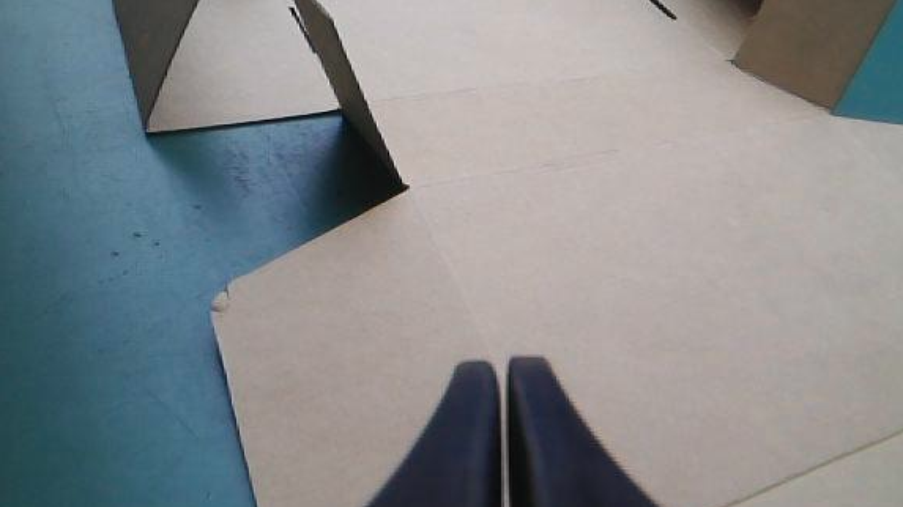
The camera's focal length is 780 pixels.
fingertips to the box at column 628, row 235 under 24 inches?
Yes
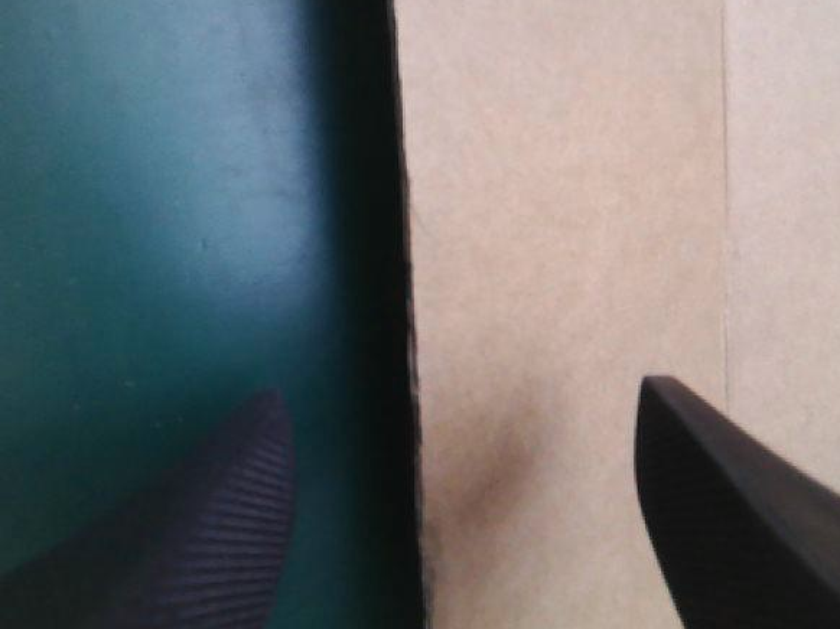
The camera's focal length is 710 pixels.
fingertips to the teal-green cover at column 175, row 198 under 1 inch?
No
